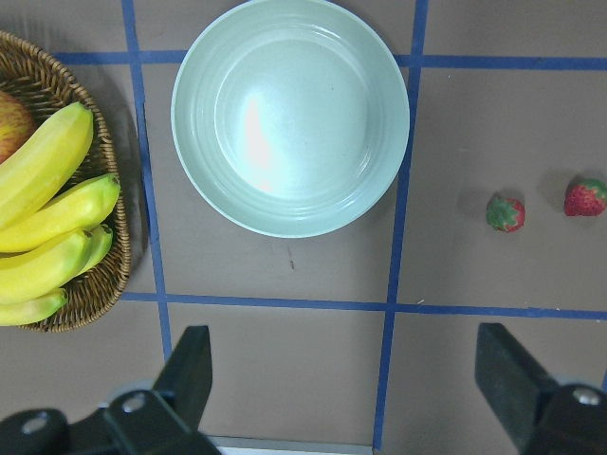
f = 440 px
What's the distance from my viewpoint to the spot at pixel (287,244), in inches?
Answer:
It's 17.1 in away.
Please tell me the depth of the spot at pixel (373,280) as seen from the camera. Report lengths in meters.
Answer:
The spot at pixel (373,280) sits about 0.443 m away.
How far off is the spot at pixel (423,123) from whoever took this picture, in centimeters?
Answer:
I'd say 38.5 cm.
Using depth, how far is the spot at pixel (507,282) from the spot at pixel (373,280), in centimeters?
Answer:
roughly 13.2 cm
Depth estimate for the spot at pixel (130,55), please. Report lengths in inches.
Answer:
About 14.8 in.
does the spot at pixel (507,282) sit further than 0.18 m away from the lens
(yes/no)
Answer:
Yes.
